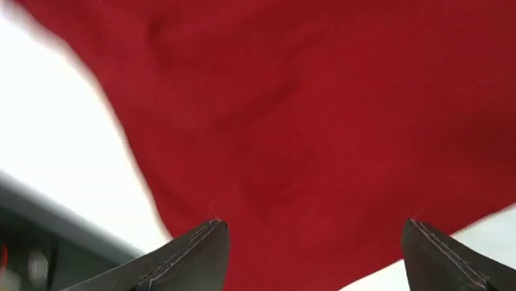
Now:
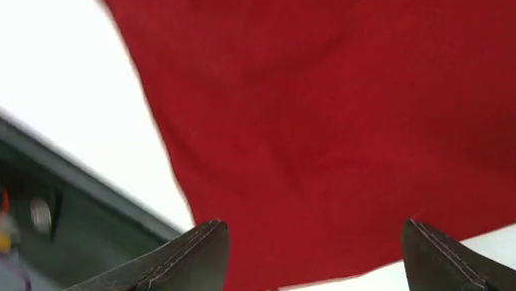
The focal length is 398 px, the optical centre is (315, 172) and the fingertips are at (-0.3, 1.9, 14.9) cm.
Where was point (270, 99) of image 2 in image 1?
[236, 142]
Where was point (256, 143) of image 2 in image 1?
[229, 182]
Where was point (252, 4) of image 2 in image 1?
[213, 63]
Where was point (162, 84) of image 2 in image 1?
[144, 138]
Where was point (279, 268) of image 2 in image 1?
out of view
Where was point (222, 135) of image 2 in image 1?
[200, 179]
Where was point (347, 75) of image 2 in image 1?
[300, 115]
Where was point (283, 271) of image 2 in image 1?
out of view
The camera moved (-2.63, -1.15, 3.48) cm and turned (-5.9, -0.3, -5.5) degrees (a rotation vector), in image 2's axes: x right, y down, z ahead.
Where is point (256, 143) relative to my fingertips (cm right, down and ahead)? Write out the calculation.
Match in image 1: (229, 182)
Lens distortion: small
With the camera's turn undone = (229, 182) rotated by (5.9, 0.3, 5.5) degrees = (232, 133)
Shift in x = 232 - 256 = -24 px
Pixels from centre = 232 - 315 = -83 px
Depth = (focal length * move right - pixels from centre * move ahead) / shift = (398 * (-2.63) - (-83) * 3.48) / (-24) = (-1046.74 - (-288.84)) / (-24) = -757.9 / (-24) = 31.6 cm
Right of the camera = (x - centre x) * depth / focal length = (256 - 315) * 31.6 / 398 = -4.7 cm
Down from the camera = (y - centre y) * depth / focal length = (143 - 172) * 31.6 / 398 = -2.3 cm
From the fingertips = (right, down, depth) - fingertips = (-4.7, -2.3, 31.6) - (-0.3, 1.9, 14.9) = (-4.4, -4.2, 16.7) cm
Is that point where the fingertips would close? no
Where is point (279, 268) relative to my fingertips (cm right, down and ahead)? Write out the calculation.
Match in image 1: out of view, so can't triangulate
Estimated depth: about 34.2 cm
Right of the camera = (x - centre x) * depth / focal length = (279 - 315) * 34.2 / 398 = -3.1 cm
Down from the camera = (y - centre y) * depth / focal length = (268 - 172) * 34.2 / 398 = 8.2 cm
From the fingertips = (right, down, depth) - fingertips = (-3.1, 8.2, 34.2) - (-0.3, 1.9, 14.9) = (-2.8, 6.3, 19.3) cm
Is that point where the fingertips would close? no
